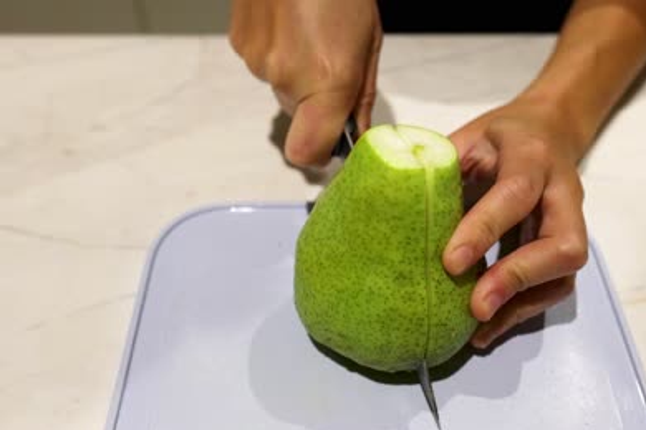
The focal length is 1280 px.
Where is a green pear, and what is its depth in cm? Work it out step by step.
Position in the image: (388, 253)
Opposite edges: (378, 369), (398, 128)
Apparent size = √((398 − 378)² + (369 − 128)²) = 242 px
Actual size ≈ 10.4 cm
Distance from the camera = focal length × actual size / apparent size = 1280 × 10.4 / 242 = 55.0 cm
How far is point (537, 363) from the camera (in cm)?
60.8
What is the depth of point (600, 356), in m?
0.61
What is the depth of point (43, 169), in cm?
69.7
